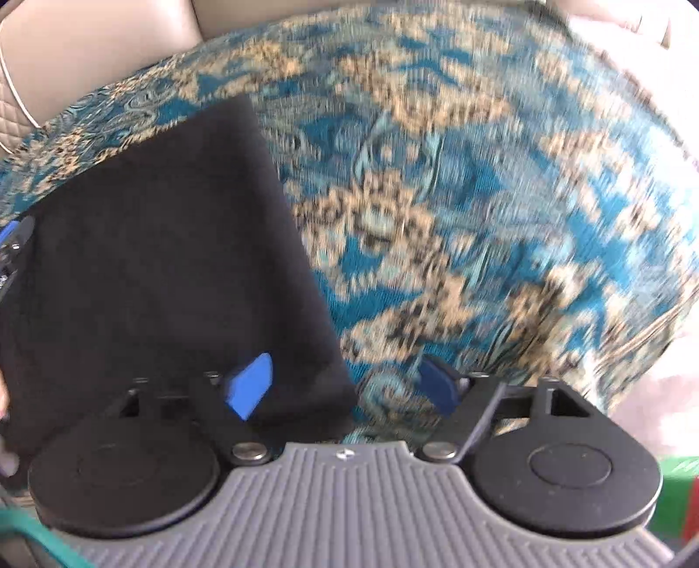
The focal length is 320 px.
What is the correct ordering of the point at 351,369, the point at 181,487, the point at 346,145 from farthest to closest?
the point at 346,145 > the point at 351,369 > the point at 181,487

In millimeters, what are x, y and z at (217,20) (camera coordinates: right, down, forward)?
(-186, -374, 335)

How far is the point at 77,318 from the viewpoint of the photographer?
0.565 ft

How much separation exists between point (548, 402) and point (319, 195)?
17.2cm

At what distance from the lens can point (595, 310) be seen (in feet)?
0.559

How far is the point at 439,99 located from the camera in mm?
231

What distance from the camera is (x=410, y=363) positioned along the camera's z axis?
0.166 metres

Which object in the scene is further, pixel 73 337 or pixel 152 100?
pixel 152 100

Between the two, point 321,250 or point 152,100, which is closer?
point 321,250

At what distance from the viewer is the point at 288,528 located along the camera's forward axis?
3.8cm

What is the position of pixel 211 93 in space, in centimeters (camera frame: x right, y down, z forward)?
(-12.3, -16.9, 24.6)

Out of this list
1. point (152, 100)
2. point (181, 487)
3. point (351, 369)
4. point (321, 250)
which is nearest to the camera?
point (181, 487)

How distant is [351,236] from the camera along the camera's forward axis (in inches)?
7.60

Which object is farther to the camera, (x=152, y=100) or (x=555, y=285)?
(x=152, y=100)

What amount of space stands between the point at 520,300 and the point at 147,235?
0.793 ft

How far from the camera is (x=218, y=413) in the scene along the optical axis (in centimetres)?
7.0

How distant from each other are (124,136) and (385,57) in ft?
0.844

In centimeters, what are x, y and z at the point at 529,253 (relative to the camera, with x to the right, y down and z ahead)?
(11.9, -1.6, 18.7)

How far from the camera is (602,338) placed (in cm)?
16.4

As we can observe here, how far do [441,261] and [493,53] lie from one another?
0.891 ft

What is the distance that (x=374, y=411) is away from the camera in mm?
158

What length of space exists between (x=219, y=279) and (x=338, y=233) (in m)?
0.075

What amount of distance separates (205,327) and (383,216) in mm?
122
